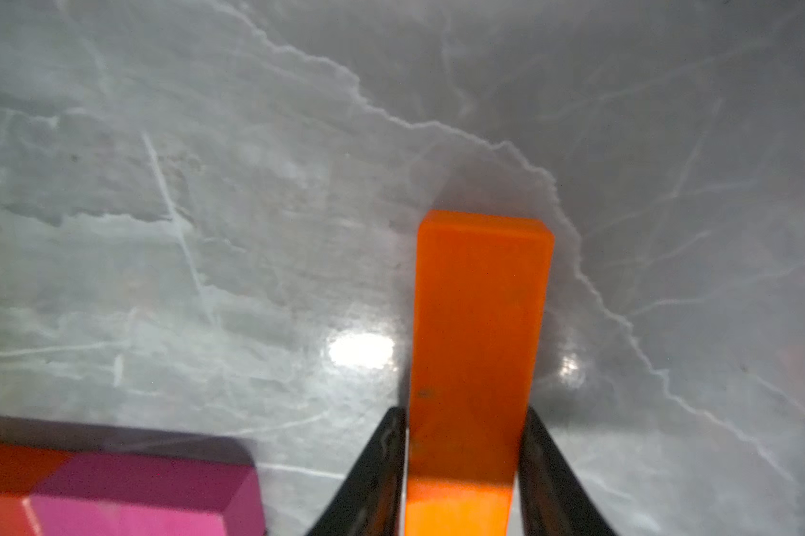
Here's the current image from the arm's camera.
Which horizontal and vertical shift centers the end effector on the orange block at [478, 319] in cm? Answer in a sentence.
Move 1 cm to the right and 4 cm up to align with the orange block at [478, 319].
